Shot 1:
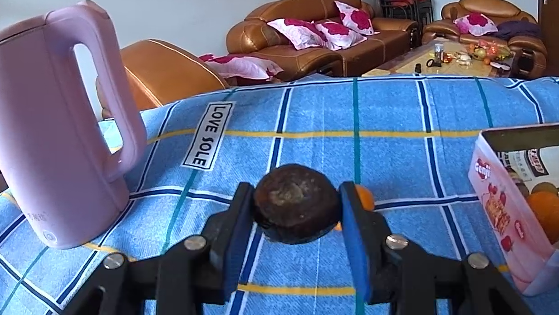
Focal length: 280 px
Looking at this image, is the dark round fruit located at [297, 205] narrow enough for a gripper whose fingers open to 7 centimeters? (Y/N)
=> Y.
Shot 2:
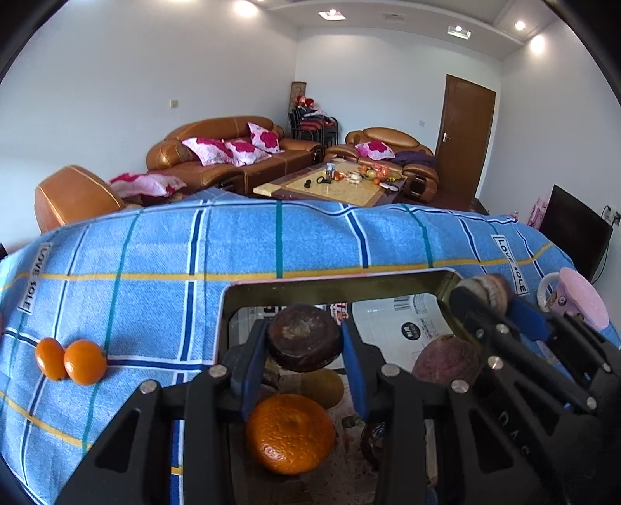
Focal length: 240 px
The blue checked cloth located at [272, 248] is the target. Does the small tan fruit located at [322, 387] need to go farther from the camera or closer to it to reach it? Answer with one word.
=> farther
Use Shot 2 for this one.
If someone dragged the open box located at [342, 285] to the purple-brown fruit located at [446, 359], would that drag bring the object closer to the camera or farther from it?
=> closer
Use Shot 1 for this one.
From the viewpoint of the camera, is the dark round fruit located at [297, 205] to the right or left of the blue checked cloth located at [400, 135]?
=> left
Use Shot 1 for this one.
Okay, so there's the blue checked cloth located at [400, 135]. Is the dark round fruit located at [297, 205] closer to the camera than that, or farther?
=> closer
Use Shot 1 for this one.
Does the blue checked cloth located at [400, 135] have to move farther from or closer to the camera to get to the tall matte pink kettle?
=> closer
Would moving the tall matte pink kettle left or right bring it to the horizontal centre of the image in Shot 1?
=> right
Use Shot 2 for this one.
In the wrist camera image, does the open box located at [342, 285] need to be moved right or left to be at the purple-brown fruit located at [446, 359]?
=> right
